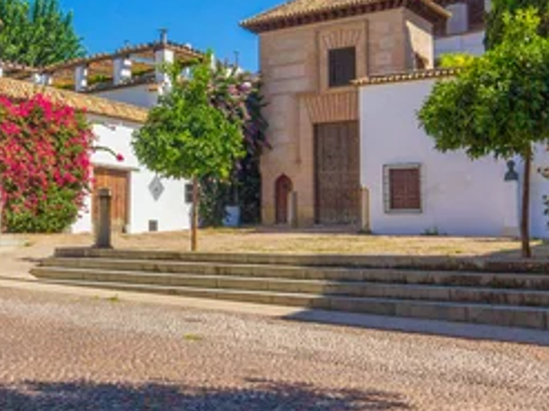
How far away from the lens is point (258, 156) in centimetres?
2624

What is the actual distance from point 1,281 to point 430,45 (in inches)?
728

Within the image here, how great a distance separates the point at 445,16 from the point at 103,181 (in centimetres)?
1301

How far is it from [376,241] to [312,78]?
9851 millimetres

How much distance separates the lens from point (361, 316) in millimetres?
10313

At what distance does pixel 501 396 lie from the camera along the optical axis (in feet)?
19.3

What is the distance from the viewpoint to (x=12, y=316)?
8.84 metres

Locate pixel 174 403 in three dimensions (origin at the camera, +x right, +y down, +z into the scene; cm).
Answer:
(-64, 125, 503)

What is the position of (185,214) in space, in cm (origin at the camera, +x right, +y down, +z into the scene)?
(-295, 29, 2576)

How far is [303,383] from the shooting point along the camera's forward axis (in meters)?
5.98

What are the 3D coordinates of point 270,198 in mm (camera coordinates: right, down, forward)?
(-205, -235, 26021)

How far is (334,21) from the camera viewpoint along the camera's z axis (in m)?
25.4

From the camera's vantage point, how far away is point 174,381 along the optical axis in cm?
576

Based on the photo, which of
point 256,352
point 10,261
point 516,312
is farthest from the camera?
point 10,261

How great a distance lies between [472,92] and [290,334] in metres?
4.96

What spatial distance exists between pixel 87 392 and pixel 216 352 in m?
2.14

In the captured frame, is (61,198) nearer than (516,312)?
No

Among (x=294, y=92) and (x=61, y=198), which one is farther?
(x=294, y=92)

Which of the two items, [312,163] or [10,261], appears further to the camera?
[312,163]

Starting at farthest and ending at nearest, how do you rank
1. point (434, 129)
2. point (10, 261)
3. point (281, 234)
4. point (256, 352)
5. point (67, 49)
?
point (67, 49)
point (281, 234)
point (10, 261)
point (434, 129)
point (256, 352)

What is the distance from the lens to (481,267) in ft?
36.0

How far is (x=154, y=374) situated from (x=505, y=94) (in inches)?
281

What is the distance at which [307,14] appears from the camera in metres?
25.4
